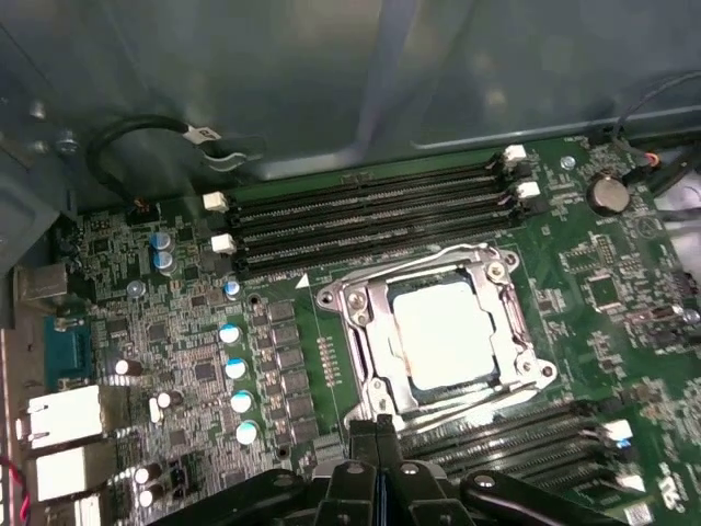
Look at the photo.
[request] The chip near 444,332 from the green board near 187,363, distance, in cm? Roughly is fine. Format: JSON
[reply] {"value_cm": 11}
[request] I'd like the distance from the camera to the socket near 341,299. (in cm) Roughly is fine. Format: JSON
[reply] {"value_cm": 20}
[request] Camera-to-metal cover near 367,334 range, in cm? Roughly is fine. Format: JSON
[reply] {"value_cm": 19}
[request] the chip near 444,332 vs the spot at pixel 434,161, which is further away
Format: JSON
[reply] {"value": "spot at pixel 434,161"}
